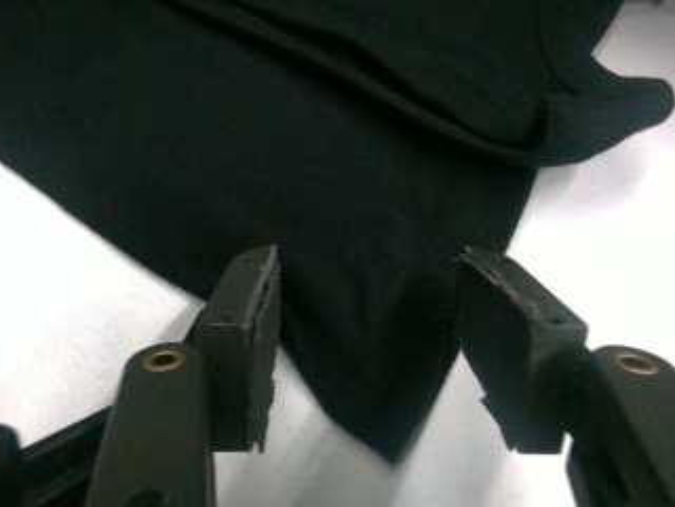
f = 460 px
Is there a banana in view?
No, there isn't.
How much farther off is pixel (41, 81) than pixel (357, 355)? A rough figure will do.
23 mm
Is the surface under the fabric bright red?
No, it's white.
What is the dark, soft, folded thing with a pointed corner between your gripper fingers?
A piece of cloth.
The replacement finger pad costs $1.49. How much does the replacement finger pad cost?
$1.49
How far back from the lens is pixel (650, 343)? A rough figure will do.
125 mm
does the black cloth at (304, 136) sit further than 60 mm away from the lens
yes
